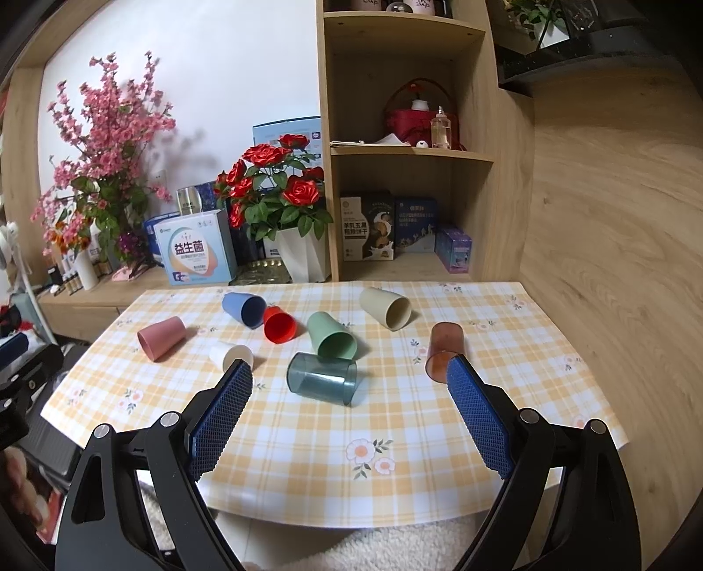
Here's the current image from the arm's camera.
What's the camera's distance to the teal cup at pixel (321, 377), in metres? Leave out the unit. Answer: 0.365
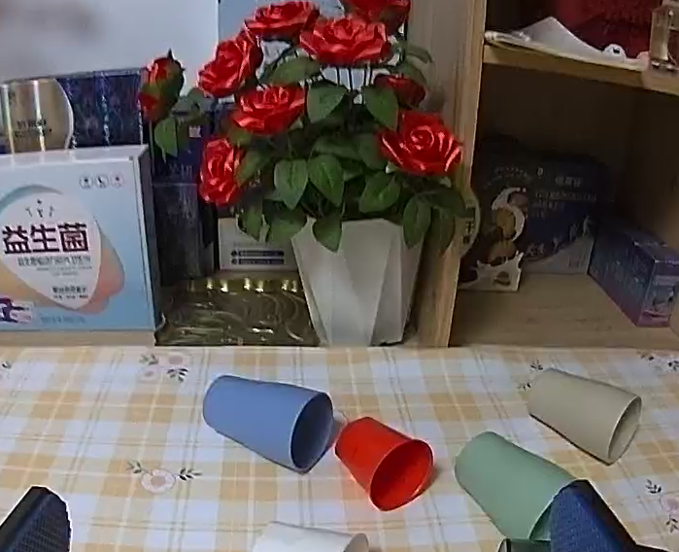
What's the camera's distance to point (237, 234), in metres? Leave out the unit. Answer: 0.916
